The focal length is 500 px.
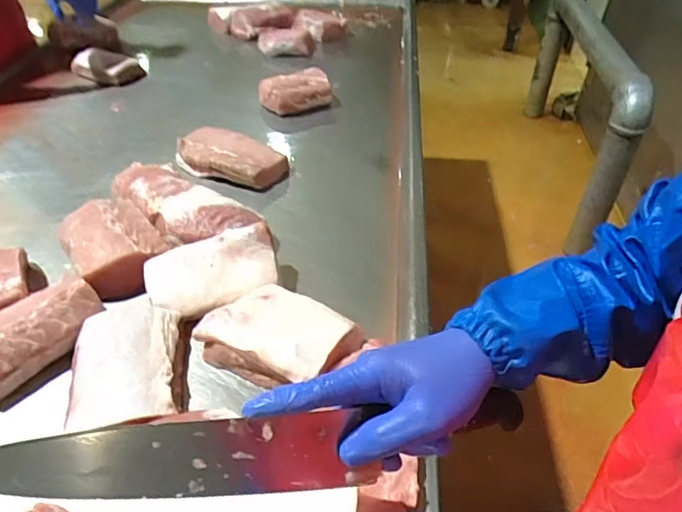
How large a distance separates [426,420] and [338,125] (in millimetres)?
996

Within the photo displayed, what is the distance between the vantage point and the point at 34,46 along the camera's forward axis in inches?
63.16

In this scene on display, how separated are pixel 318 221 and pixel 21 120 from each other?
80.1 cm

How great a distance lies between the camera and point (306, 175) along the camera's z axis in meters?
1.01

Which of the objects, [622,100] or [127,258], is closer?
[127,258]

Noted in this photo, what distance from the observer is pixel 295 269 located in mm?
795

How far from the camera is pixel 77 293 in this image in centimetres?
65.1

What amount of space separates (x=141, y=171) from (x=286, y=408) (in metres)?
0.72

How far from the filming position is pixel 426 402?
0.32 metres

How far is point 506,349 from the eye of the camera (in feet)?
1.10

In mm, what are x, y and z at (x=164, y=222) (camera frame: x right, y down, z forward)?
(-279, -53, 795)

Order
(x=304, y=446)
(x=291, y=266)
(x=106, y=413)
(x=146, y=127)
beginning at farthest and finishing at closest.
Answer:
(x=146, y=127)
(x=291, y=266)
(x=106, y=413)
(x=304, y=446)

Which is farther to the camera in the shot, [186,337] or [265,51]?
[265,51]

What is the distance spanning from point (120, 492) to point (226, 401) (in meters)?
0.35

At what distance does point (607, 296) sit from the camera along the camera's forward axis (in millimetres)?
344

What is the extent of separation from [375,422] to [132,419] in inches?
13.26

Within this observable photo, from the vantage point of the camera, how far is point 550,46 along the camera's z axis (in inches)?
99.11

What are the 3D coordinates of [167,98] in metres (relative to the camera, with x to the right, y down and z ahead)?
(-0.448, -0.405, 1.297)

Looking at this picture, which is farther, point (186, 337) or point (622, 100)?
point (622, 100)

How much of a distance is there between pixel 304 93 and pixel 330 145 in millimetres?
158

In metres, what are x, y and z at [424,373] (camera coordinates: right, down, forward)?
(0.055, 0.077, 0.330)

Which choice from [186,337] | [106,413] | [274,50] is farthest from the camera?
[274,50]

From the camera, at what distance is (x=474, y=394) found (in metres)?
0.33
